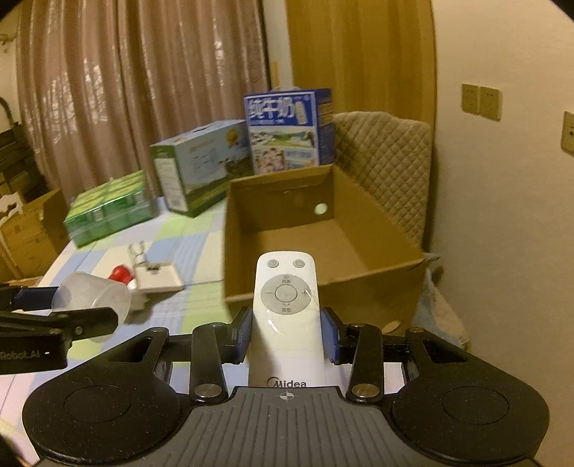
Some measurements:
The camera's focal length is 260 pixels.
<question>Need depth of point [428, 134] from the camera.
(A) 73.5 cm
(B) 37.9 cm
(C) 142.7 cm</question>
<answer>A</answer>
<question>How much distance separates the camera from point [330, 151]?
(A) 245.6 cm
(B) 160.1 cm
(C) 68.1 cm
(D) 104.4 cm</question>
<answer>C</answer>
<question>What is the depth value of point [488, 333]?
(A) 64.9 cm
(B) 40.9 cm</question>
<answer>A</answer>
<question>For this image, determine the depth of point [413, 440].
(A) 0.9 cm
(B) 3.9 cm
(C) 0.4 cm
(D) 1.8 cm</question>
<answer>B</answer>
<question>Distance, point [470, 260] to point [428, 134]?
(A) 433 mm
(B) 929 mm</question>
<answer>A</answer>
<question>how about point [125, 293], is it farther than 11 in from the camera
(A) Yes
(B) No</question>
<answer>B</answer>
